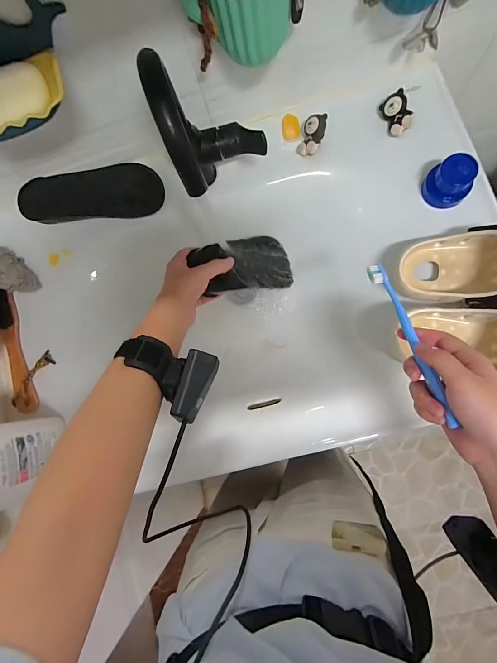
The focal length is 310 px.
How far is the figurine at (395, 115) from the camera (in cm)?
46.6
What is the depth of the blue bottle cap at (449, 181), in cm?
43.5
